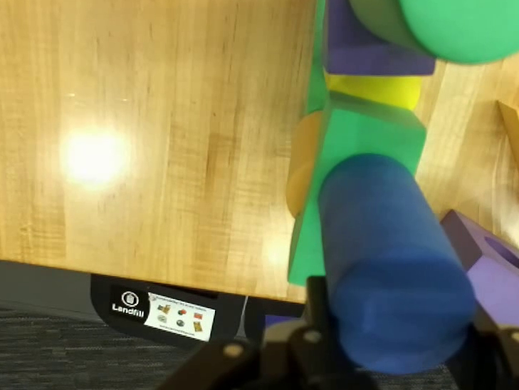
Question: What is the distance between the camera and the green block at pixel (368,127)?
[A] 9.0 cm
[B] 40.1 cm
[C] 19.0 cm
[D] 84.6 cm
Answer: C

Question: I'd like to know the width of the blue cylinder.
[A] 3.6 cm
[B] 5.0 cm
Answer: A

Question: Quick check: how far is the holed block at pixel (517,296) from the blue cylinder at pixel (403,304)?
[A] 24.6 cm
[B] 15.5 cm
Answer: A

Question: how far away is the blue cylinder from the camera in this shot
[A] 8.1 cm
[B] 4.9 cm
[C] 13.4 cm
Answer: C

